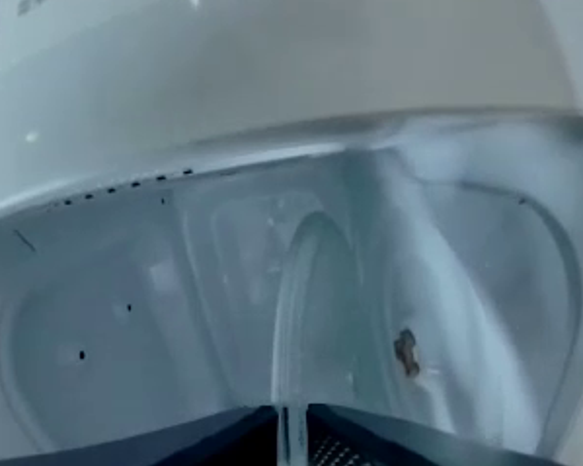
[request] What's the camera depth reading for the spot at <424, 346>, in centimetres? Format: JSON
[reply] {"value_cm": 16.9}
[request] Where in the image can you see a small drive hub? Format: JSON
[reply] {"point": [410, 351]}
